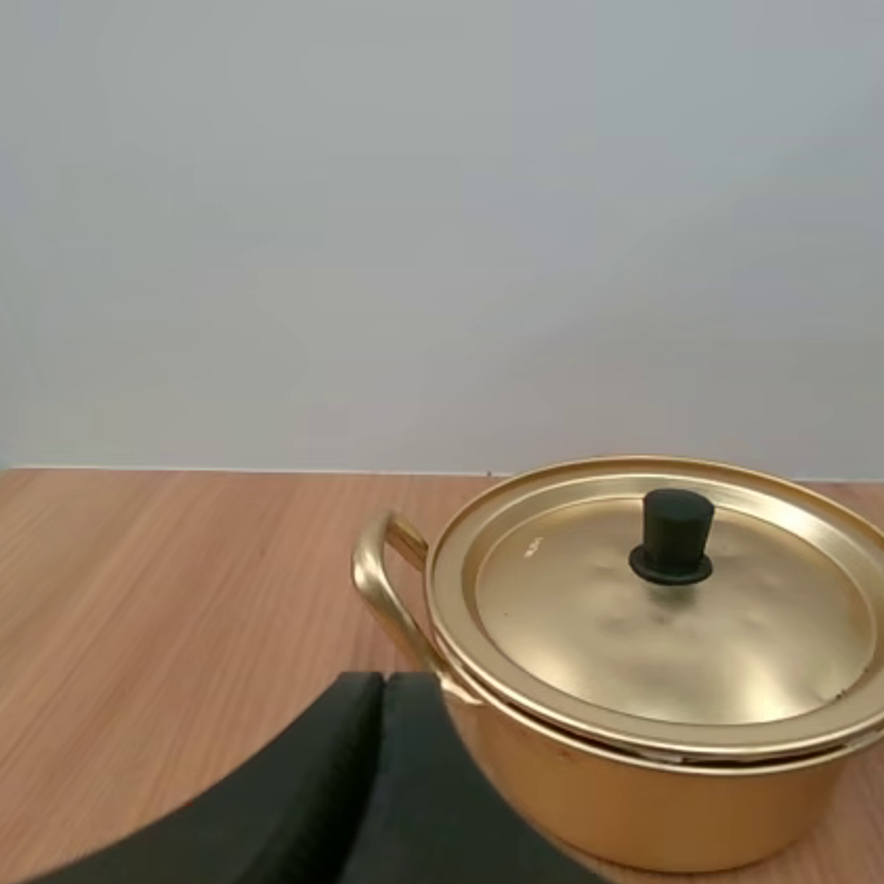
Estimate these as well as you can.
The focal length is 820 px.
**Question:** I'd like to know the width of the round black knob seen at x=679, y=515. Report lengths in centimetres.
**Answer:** Roughly 2.0 cm

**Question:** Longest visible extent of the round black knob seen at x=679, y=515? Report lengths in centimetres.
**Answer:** Roughly 3.2 cm

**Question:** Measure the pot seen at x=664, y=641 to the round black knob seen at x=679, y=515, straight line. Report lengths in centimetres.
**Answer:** Roughly 4.2 cm

